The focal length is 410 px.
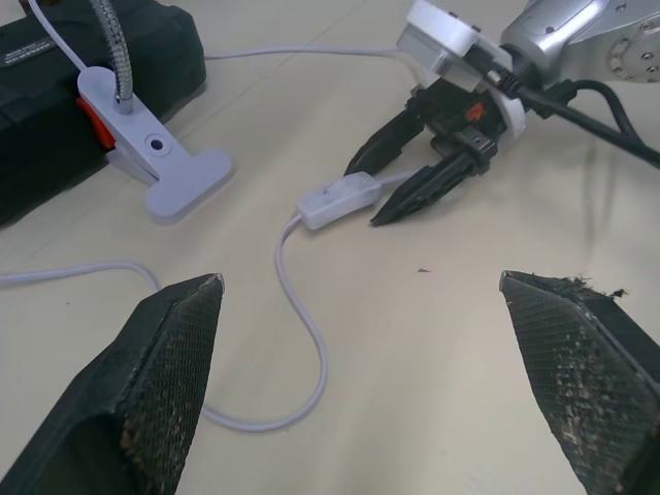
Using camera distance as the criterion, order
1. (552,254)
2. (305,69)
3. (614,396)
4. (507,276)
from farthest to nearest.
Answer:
(305,69) → (552,254) → (507,276) → (614,396)

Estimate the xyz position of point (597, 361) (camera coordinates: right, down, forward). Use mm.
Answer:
(44, 19, 66)

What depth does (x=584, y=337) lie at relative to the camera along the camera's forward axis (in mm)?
69

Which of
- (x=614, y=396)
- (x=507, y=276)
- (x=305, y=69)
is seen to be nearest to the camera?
(x=614, y=396)

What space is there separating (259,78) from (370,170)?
0.17 metres

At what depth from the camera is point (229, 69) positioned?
0.40m

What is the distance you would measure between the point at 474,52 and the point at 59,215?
0.972 ft

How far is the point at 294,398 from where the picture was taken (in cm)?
20.7

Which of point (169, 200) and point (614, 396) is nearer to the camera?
point (614, 396)

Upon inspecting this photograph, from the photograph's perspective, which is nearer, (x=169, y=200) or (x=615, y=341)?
(x=615, y=341)

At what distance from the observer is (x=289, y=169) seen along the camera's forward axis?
1.020 feet

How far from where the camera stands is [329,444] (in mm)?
193

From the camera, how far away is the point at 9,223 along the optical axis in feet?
0.96

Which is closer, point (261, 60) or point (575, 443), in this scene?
point (575, 443)

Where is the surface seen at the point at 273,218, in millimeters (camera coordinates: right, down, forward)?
(-39, -21, 281)

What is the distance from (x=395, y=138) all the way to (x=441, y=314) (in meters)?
0.14

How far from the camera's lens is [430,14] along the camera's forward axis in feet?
0.75

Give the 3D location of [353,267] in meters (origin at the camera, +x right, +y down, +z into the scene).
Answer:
(0.015, 0.012, 0.256)

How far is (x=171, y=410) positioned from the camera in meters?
0.07

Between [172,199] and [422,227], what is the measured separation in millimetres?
176

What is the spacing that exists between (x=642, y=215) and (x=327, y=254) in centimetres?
22.5

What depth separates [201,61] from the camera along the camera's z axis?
0.37 metres

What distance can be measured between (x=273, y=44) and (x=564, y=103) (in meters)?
0.30
